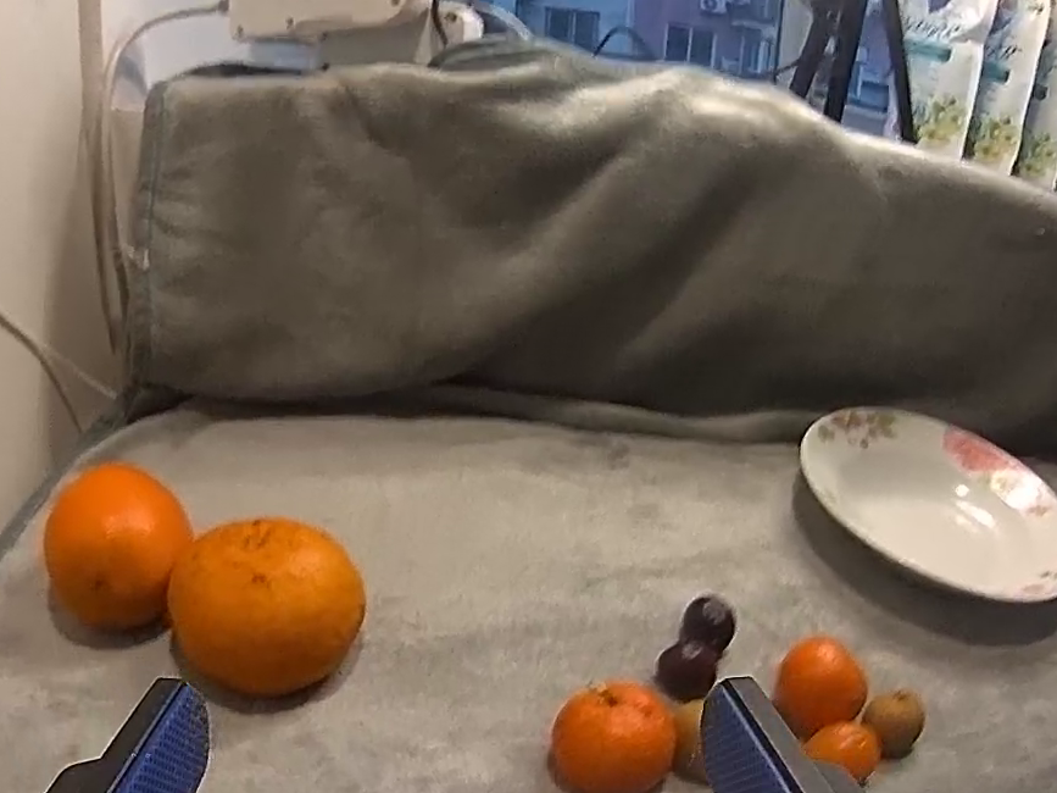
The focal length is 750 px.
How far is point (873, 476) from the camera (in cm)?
39.3
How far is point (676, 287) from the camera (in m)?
0.407
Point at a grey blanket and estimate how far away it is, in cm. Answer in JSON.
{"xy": [580, 239], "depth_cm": 37.8}
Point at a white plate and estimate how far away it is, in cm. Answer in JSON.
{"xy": [946, 504], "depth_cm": 37.9}
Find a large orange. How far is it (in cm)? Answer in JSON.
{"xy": [270, 598], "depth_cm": 24.6}
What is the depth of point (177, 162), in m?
0.370
